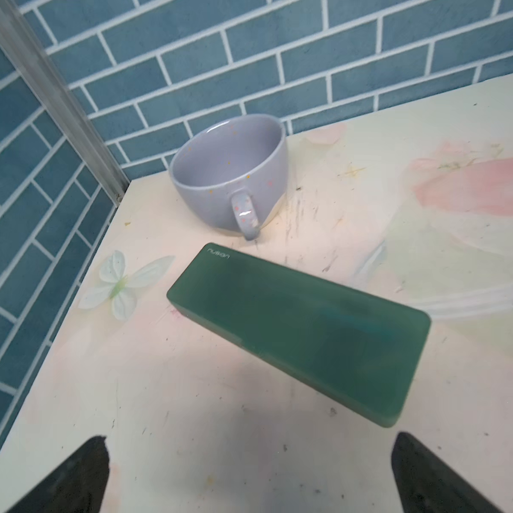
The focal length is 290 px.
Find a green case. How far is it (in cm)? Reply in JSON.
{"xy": [339, 337], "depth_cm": 19.9}
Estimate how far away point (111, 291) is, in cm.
32.3
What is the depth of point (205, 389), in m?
0.221
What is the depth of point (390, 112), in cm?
36.3
